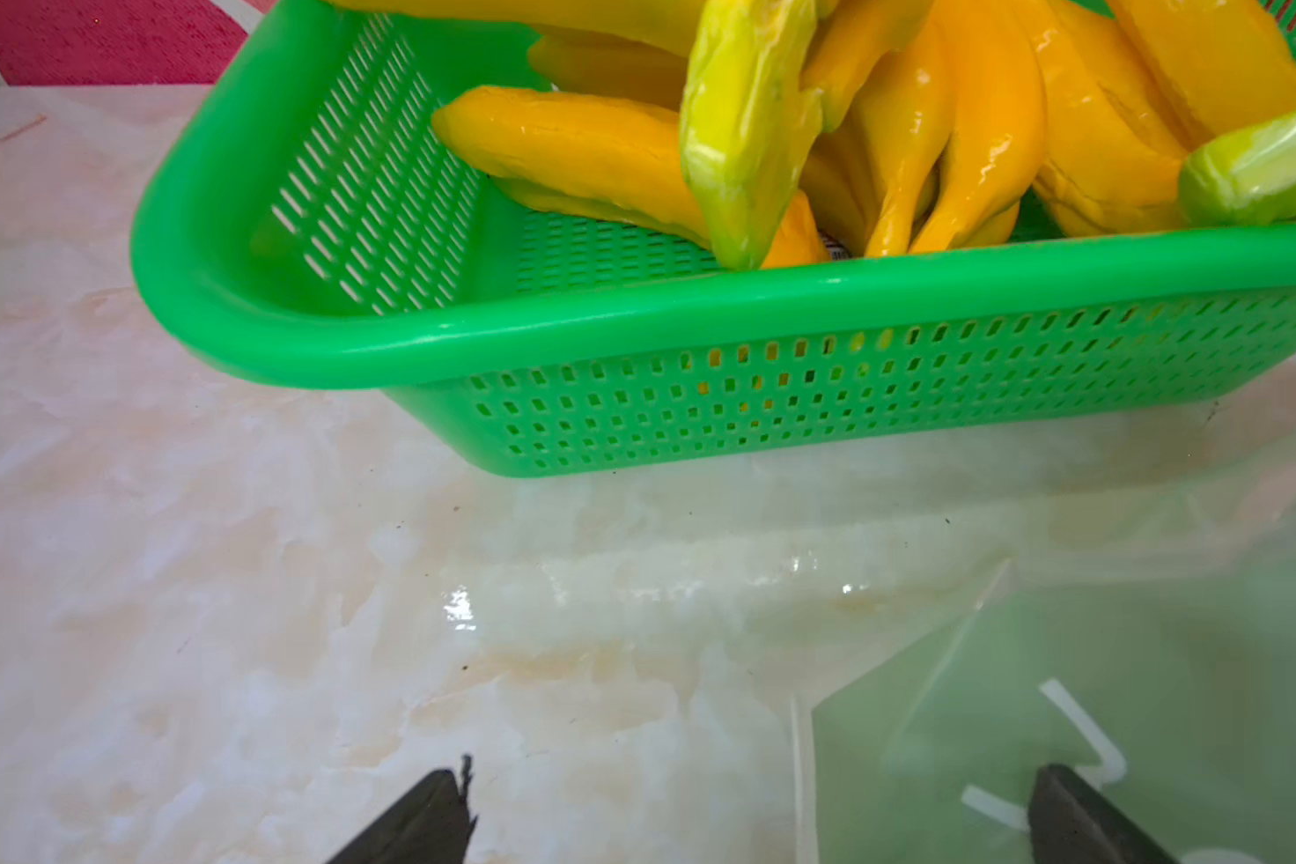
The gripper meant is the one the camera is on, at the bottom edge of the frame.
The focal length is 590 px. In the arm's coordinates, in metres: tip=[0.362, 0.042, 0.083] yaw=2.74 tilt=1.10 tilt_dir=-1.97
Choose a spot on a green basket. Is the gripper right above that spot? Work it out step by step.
Green basket: pixel (805, 306)
Spot straight below the gripper: (738, 857)
Gap right in the picture ~ 0.011 m
Gap up in the picture ~ 0.079 m
Picture right, in the arm's axes = (cos(yaw), sin(yaw)) = (cos(2.74), sin(2.74)) = (-0.920, 0.391)
Picture up, in the arm's axes = (-sin(yaw), cos(yaw)) = (-0.391, -0.920)
Move = gap right * picture right + gap up * picture up = 0.011 * (-0.920, 0.391) + 0.079 * (-0.391, -0.920) = (-0.041, -0.068) m
Target = tip + move = (0.362, 0.042) + (-0.041, -0.068) = (0.321, -0.026) m
Length of the move = sqrt((-0.041)**2 + (-0.068)**2) = 0.079 m
Lined up (within 0.02 m)? 0.079 >= 0.02, so no
